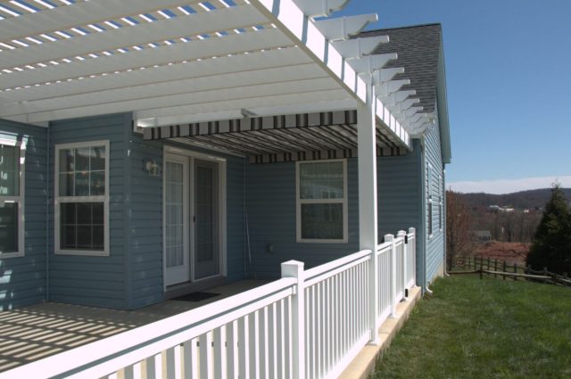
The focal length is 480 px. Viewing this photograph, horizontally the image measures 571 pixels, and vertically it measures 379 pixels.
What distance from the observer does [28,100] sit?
17.1ft

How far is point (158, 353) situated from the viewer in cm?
154

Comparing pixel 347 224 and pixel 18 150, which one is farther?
pixel 347 224

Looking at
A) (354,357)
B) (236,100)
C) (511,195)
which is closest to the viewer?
(354,357)

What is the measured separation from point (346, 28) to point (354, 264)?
186 centimetres

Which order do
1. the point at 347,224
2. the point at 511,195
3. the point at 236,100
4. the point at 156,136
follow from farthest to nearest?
the point at 511,195
the point at 347,224
the point at 156,136
the point at 236,100

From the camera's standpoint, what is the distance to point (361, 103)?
14.4ft

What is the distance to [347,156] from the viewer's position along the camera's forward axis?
809 cm

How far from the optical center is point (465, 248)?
83.4 ft

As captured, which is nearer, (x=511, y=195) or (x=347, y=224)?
(x=347, y=224)

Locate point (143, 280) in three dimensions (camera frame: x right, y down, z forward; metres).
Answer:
(-1.83, 1.17, 6.20)

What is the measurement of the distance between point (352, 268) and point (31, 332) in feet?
10.9

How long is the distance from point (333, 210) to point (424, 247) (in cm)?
163

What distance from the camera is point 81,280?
6.27m

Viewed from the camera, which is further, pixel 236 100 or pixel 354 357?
pixel 236 100

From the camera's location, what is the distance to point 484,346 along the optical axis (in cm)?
505

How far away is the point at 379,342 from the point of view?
14.7 feet

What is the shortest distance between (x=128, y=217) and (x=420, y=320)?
3.94 metres

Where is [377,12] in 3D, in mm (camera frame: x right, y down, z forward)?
(586, -1121, 3064)

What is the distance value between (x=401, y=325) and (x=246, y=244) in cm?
378

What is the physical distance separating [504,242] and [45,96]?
40069 mm

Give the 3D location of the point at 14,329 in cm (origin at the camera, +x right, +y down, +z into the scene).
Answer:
(-279, 144, 497)

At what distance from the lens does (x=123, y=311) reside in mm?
5902
